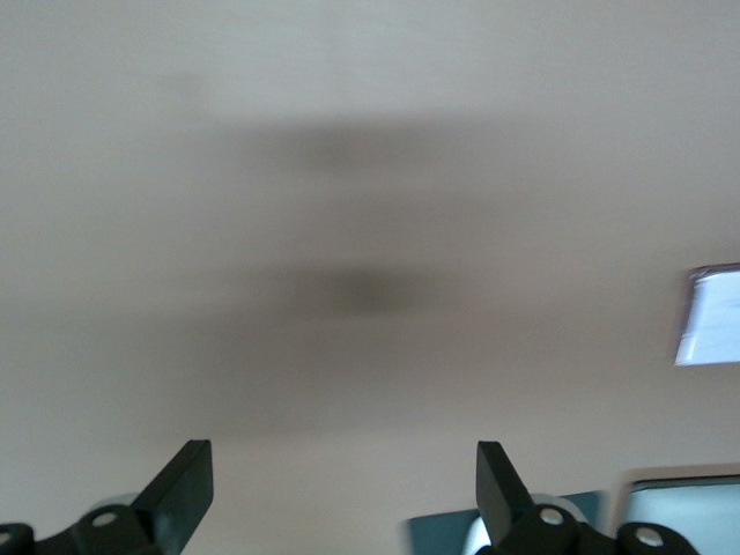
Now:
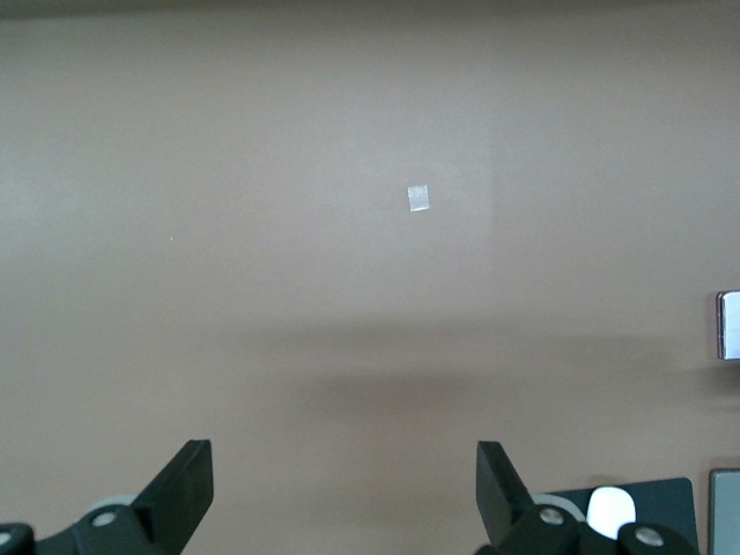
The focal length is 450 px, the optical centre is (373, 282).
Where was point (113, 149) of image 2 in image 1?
out of view
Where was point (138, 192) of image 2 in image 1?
out of view
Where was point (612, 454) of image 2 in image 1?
hidden
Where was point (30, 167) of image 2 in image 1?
out of view
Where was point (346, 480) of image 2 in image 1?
hidden
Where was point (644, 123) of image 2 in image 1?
out of view
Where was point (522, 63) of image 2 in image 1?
out of view
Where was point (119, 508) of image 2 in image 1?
on the gripper
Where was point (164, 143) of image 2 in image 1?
out of view
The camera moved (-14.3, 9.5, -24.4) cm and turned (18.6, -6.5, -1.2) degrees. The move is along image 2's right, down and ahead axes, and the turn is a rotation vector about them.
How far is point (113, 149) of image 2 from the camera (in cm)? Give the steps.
Match in image 1: out of view, so can't triangulate
Depth by eye ≈ 57.9 cm
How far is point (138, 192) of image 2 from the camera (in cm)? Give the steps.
Match in image 1: out of view, so can't triangulate
Depth by eye ≈ 58.3 cm
